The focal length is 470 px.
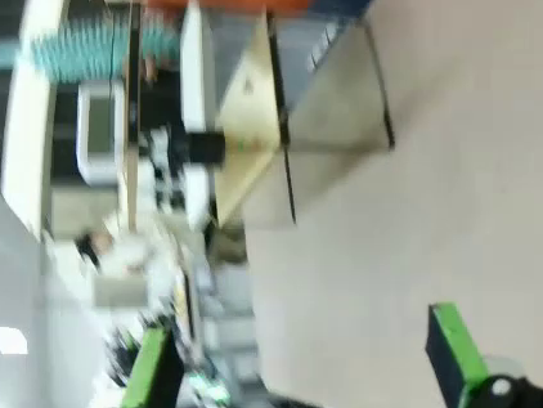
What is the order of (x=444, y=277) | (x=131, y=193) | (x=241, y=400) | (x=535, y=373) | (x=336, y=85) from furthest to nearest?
(x=241, y=400)
(x=336, y=85)
(x=131, y=193)
(x=444, y=277)
(x=535, y=373)

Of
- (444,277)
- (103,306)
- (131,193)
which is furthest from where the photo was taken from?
(103,306)

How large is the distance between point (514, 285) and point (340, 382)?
457mm

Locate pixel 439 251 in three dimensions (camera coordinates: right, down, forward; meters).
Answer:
(0.193, 0.056, 0.510)

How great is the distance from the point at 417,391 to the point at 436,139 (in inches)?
12.69

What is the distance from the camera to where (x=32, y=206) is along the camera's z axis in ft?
18.705

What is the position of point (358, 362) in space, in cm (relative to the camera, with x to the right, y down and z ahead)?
(13.8, 25.6, 70.8)

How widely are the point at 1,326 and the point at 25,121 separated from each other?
3116 millimetres

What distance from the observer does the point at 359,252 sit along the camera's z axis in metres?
0.700

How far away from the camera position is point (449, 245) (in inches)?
19.33

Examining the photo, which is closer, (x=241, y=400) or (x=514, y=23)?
(x=514, y=23)

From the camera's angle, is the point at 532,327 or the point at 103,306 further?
the point at 103,306

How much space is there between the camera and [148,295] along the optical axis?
621.8 centimetres

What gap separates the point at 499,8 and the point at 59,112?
22.598ft

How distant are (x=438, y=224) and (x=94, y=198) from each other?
6.420 m

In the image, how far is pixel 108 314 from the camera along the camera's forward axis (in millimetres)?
5997

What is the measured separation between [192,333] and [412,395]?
1982 millimetres

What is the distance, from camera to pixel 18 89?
5854 mm

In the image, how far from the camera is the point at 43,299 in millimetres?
5794

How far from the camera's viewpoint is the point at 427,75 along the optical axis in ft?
1.699

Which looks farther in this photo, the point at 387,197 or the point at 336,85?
the point at 336,85

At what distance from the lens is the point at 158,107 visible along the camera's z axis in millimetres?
6209

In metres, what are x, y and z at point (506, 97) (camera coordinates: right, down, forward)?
(0.226, -0.102, 0.399)
